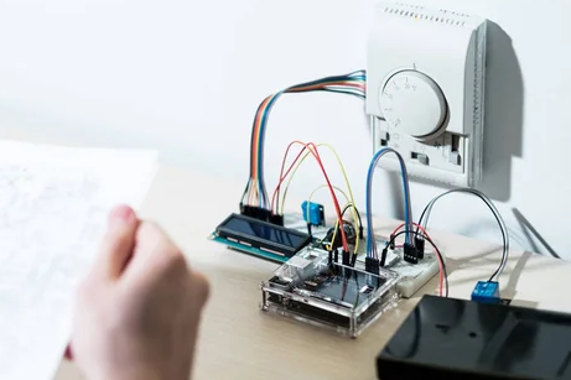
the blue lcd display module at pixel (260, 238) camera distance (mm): 1240
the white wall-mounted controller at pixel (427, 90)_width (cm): 7.9
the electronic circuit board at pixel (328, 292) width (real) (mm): 49
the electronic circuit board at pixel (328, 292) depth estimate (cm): 117.1
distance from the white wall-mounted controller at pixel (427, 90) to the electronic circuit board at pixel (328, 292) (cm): 15.3
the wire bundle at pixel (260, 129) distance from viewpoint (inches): 49.9
